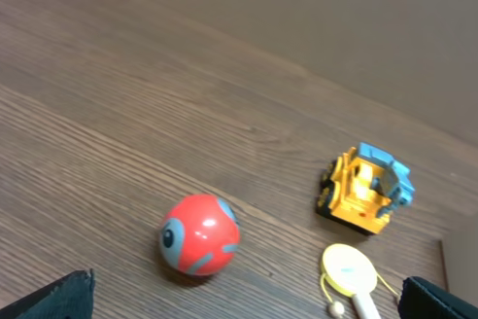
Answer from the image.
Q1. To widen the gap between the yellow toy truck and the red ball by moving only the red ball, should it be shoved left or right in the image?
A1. left

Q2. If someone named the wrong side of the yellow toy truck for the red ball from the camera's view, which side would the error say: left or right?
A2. right

